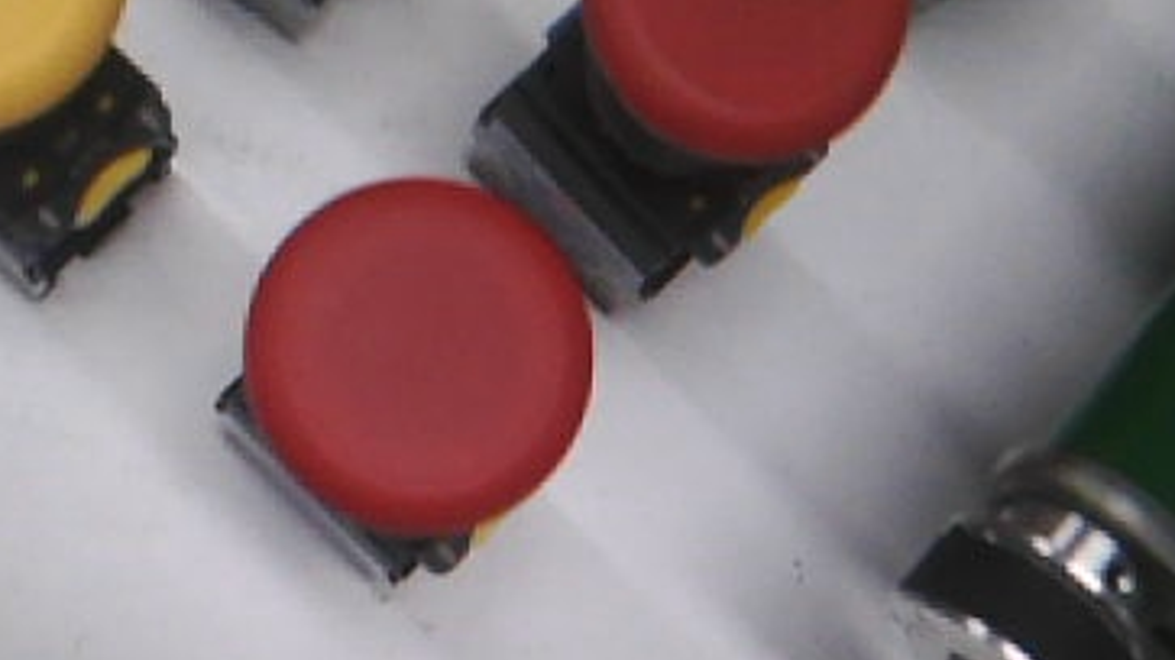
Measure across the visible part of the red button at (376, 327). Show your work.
Physical size ≈ 3.9 cm
Opposite edges: (288, 235), (535, 491)
Apparent size = √((535 − 288)² + (491 − 235)²) = 356 px
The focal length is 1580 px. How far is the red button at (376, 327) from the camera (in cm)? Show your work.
Distance = focal length × physical size ÷ apparent size = 1580 × 3.9 ÷ 356 = 17.3 cm
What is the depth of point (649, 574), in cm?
24.8
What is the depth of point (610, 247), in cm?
22.9
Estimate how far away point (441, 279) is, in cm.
17.3
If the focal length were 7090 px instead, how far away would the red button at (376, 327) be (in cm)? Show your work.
Distance = focal length × physical size ÷ apparent size = 7090 × 3.9 ÷ 356 = 77.7 cm
